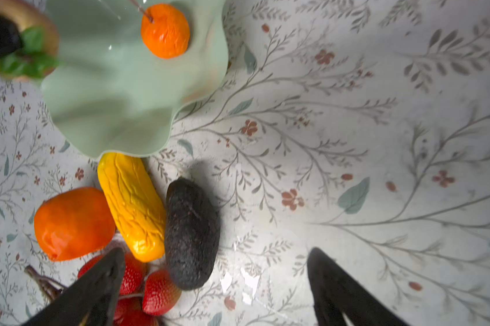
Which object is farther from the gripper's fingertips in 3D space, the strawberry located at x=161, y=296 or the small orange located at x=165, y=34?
small orange
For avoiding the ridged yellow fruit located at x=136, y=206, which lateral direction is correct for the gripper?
right
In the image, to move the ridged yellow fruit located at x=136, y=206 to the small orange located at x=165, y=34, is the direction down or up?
up
